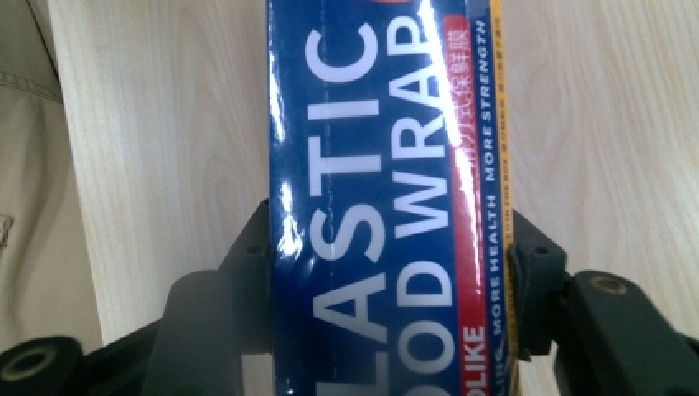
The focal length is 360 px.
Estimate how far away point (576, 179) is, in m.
0.18
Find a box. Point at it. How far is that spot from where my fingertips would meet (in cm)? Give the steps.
Where the fingertips would meet: pixel (377, 218), depth ~ 11.2 cm
Box: pixel (391, 225), depth ~ 5.8 cm
Ahead = object depth - fingertip depth = 5.8 - 11.2 = -5.4 cm
Right of the fingertips ~ -0.2 cm
Down from the fingertips ~ -0.2 cm
Straight-line distance = sqrt(ahead**2 + right**2 + down**2) = sqrt((-5.4)**2 + (-0.2)**2 + (-0.2)**2) = 5.4 cm
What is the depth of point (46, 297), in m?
0.23
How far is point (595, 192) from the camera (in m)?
0.18
